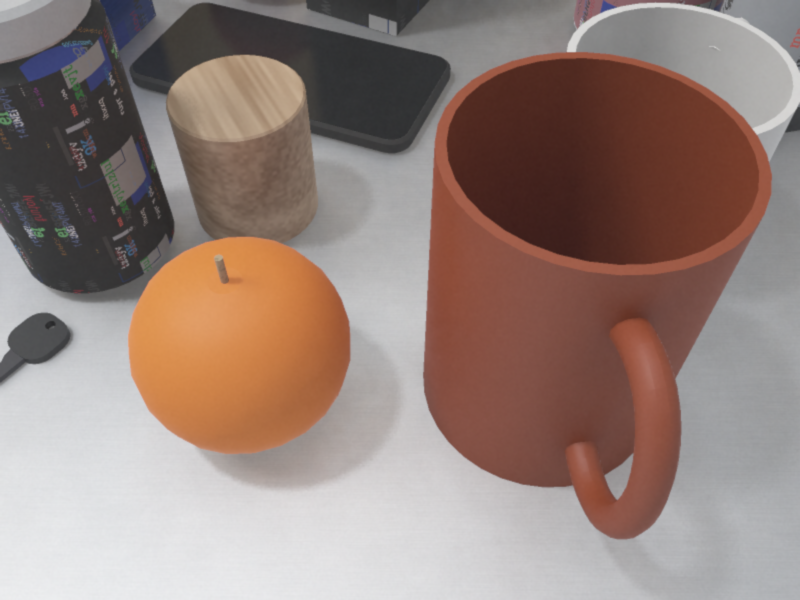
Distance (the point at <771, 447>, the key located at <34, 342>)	27 centimetres
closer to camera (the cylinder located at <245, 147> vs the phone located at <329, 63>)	the cylinder
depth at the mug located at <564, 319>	18 centimetres
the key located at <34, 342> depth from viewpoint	29 centimetres
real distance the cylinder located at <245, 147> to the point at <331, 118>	9 centimetres
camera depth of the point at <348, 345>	24 centimetres
